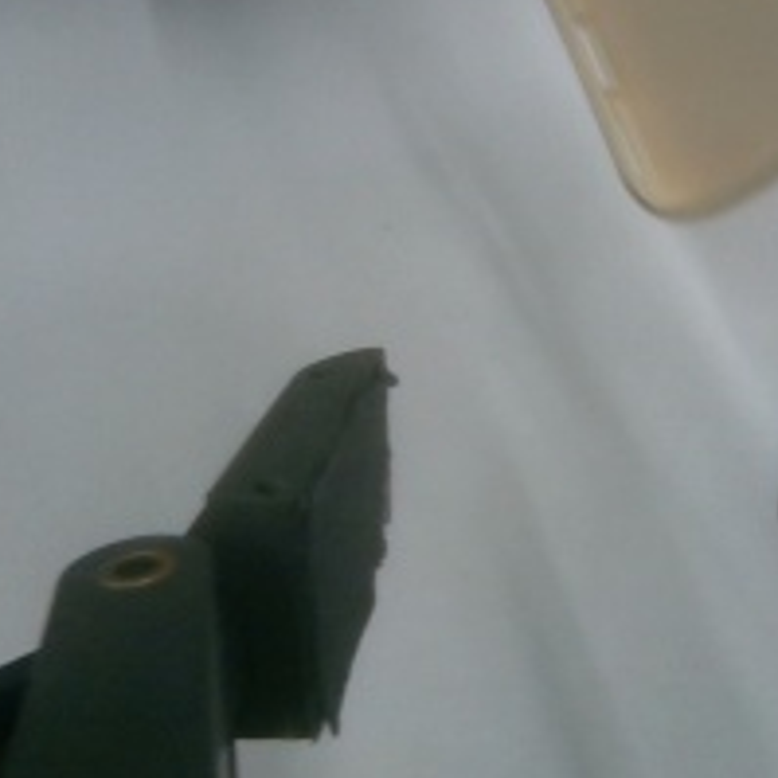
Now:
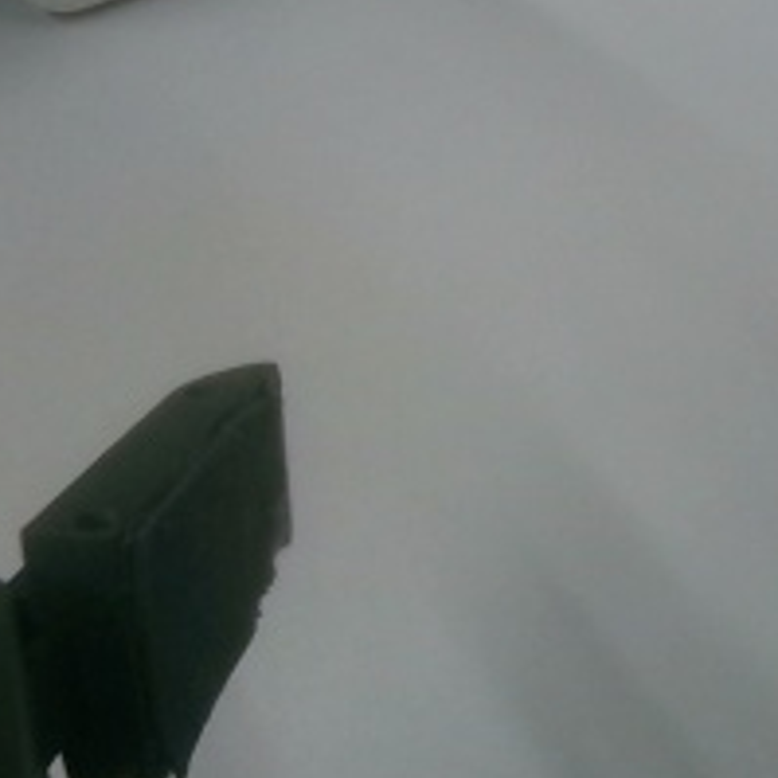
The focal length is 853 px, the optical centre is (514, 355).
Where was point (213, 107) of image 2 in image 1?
[434, 93]
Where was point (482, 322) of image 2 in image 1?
[711, 465]
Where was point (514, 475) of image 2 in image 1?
[722, 682]
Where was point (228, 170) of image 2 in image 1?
[441, 180]
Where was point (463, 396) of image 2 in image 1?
[675, 558]
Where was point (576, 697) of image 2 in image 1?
out of view
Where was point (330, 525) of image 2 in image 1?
[498, 688]
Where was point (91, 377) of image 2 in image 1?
[252, 412]
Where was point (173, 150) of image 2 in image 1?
[382, 138]
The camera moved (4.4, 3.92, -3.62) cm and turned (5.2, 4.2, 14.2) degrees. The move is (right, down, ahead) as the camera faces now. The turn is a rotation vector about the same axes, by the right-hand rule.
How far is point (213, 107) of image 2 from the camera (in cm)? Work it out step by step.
Match in image 1: (434, 93)
Lens distortion: small
Corrected for the turn = (434, 93) rotated by (-5.2, -4.2, -14.2) degrees = (321, 207)
Disparity in x = 321 − 213 = 108 px
Pixels from centre = 321 − 514 = -193 px
Depth = (focal length × move right − pixels from centre × move ahead) / disparity = (853 × 4.4 − (-193) × (-3.62)) / 108 = (3753.2 − 698.66) / 108 = 3054.54 / 108 = 28.3 cm
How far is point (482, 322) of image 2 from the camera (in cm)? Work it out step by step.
Match in image 1: (711, 465)
Lens distortion: small
Corrected for the turn = (711, 465) rotated by (-5.2, -4.2, -14.2) degrees = (679, 497)
Disparity in x = 679 − 482 = 197 px
Pixels from centre = 679 − 514 = 165 px
Depth = (focal length × move right − pixels from centre × move ahead) / disparity = (853 × 4.4 − 165 × (-3.62)) / 197 = (3753.2 − (-597.3)) / 197 = 4350.5 / 197 = 22.1 cm
